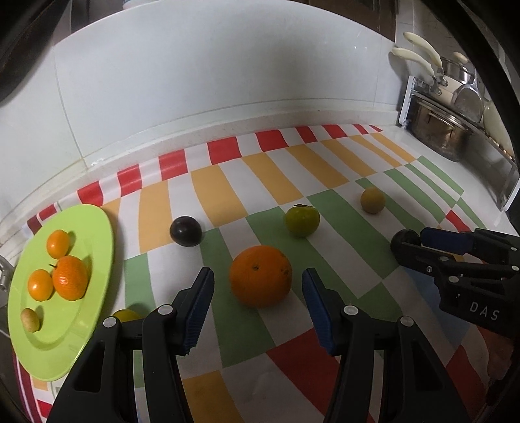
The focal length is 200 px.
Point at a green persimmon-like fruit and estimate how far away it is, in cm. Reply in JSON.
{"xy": [302, 220], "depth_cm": 16.0}
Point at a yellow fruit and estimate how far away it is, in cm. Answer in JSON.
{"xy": [372, 201], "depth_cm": 17.9}
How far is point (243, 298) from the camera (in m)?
0.115
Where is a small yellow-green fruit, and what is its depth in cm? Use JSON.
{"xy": [125, 315], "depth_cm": 10.2}
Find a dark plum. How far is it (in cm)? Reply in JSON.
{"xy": [185, 231], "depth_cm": 15.5}
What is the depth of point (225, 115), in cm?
26.1
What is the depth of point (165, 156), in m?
0.243
